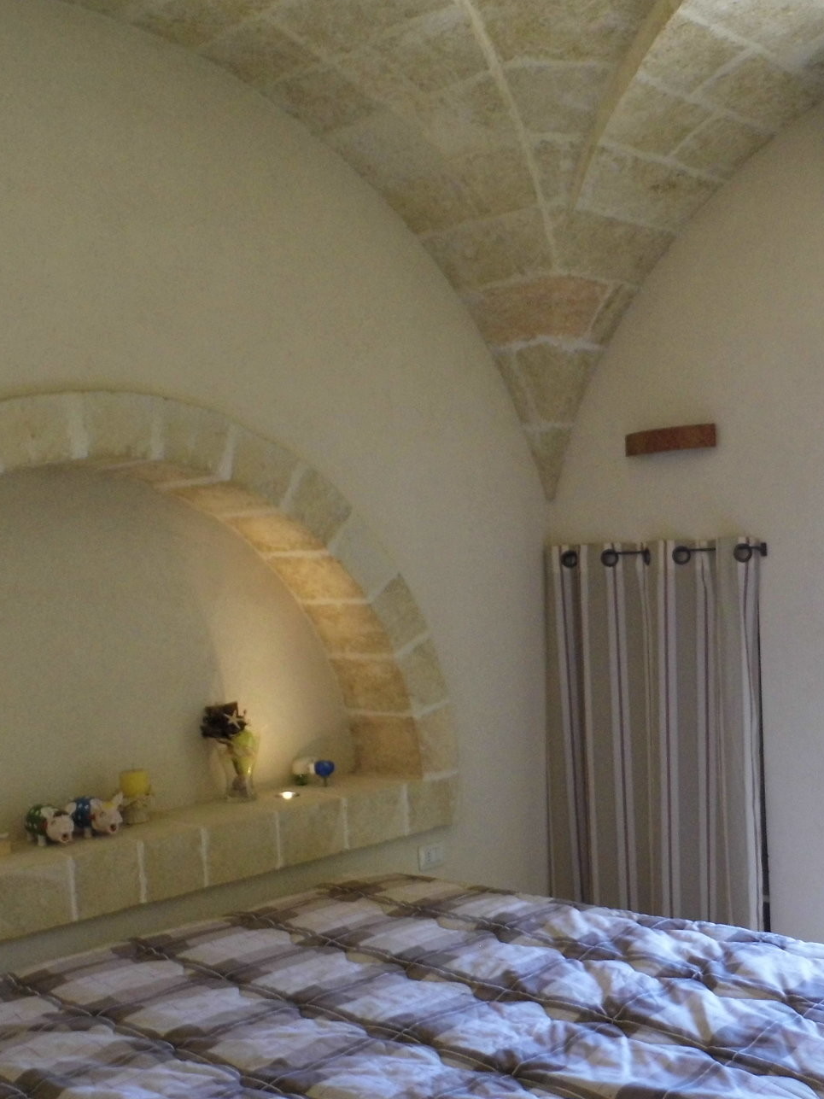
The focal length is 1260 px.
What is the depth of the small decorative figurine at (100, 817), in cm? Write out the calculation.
Endpoints: (70, 814), (124, 815)
True size: about 15.5 cm
Apparent size = sqrt((124 - 70)^2 + (815 - 814)^2) = 54 px
Distance from the camera = focal length * true size / apparent size = 1260 * 15.5 / 54 = 361.7 cm
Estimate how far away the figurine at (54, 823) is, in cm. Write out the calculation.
Endpoints: (24, 824), (76, 824)
True size: about 14.7 cm
Apparent size = 76 - 24 = 52 px
Distance from the camera = focal length * true size / apparent size = 1260 * 14.7 / 52 = 356.2 cm
